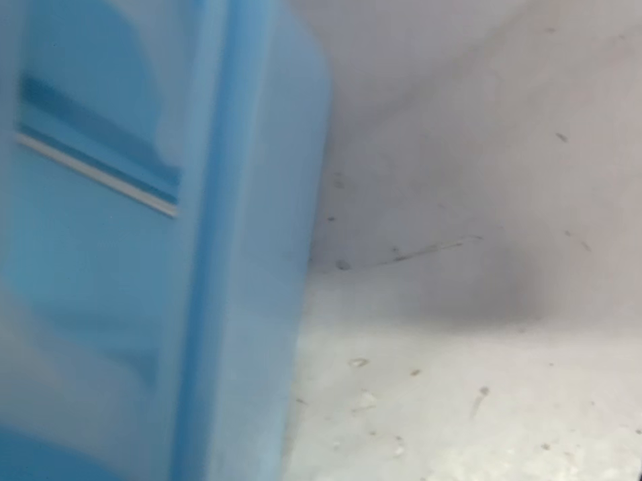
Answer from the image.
Compute the depth of point (593, 45) in camera coordinates. (Unit: cm)
~10 centimeters
What's the camera depth reading for point (454, 126) (cm)?
~11 centimeters
Please tell me the depth of point (335, 308) as seen from the camera. (Unit: cm)
~13 centimeters
is the camera less than 5 centimeters away from point (430, 165)
True or false?
false
